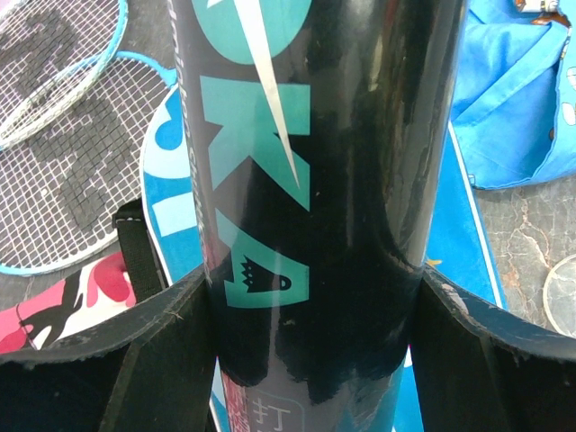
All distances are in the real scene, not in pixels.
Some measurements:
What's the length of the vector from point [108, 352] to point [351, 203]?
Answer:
Roughly 5.2 centimetres
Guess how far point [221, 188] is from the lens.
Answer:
Roughly 8.8 centimetres
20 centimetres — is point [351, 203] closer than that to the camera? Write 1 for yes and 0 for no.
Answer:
1
